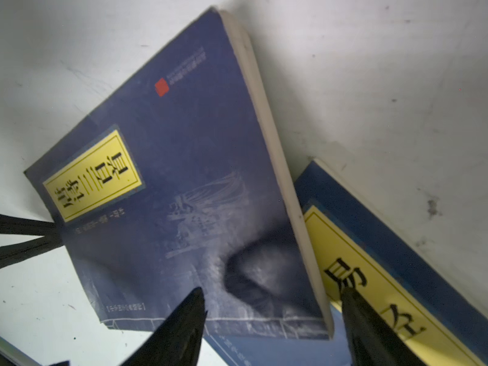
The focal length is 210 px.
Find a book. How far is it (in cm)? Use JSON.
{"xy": [164, 184], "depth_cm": 10.3}
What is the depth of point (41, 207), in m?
0.172
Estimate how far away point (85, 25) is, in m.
0.115
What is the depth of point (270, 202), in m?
0.083
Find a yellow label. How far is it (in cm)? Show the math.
Location: (99, 176)
Endpoints: (79, 156), (104, 203)
Apparent size = √((104 - 79)² + (203 - 156)²) = 53 px
Actual size ≈ 3.1 cm
Distance = focal length × actual size / apparent size = 210 × 3.1 / 53 = 12.3 cm
